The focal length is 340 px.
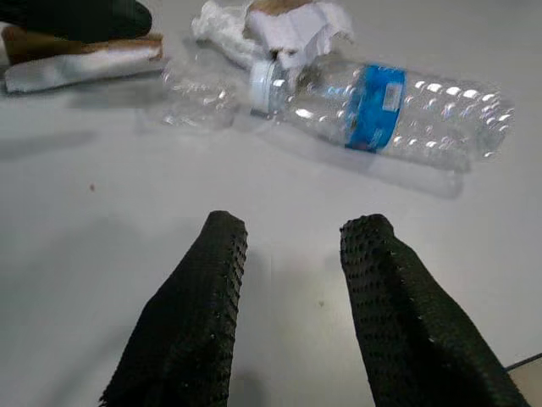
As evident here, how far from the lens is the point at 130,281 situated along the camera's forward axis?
0.144 metres

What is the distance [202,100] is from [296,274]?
0.463ft

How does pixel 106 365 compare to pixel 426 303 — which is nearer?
pixel 426 303

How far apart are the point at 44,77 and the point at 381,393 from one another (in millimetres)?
244

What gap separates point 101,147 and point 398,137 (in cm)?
17.5

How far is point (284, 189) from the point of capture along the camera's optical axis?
0.631ft

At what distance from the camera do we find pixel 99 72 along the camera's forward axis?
8.68 inches

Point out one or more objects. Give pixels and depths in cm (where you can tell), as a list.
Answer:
- crushed clear wrapper (199, 86)
- bottle (381, 101): 19.7 cm

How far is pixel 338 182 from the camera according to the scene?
20.2cm

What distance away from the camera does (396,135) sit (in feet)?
0.685

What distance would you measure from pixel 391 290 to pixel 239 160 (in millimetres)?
146

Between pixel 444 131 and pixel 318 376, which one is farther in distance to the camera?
pixel 444 131

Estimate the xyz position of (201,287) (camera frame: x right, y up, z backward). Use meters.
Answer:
(-0.014, -0.017, -0.067)

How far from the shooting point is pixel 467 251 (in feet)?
0.587

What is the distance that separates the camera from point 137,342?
0.061 meters

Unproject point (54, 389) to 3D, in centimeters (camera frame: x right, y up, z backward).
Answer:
(-7.2, -6.3, -11.5)

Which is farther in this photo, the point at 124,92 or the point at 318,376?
the point at 124,92

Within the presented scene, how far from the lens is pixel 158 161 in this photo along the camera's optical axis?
19.3 cm
